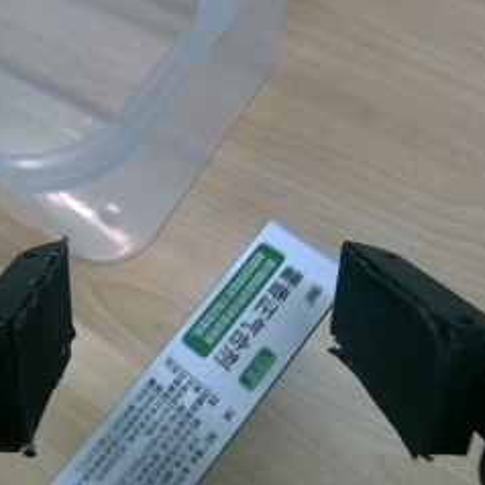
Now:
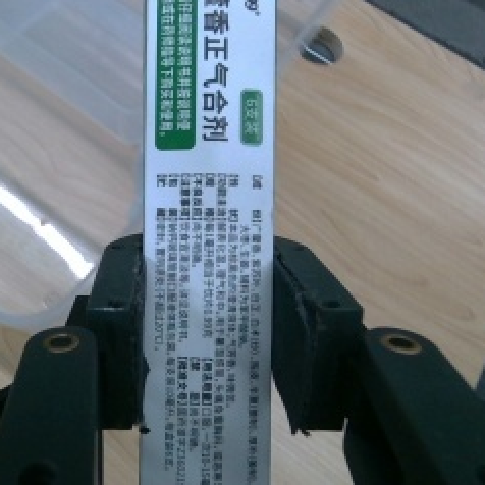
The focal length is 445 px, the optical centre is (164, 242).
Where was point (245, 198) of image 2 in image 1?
moved
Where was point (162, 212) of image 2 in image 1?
moved
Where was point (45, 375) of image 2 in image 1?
on the gripper
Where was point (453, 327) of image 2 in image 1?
out of view
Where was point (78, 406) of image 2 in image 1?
on the gripper
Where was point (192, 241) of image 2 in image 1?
moved
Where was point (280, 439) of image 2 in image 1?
hidden
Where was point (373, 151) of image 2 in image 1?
out of view
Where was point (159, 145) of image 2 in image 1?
moved
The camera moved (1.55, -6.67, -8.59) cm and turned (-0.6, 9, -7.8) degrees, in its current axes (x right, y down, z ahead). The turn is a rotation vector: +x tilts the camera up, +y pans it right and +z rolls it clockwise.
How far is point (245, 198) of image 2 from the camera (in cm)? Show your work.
Match in image 1: it moved, so can't triangulate
Depth by eye ≈ 9.4 cm
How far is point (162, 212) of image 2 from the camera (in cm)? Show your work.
Match in image 1: it moved, so can't triangulate
Depth by eye ≈ 9.5 cm
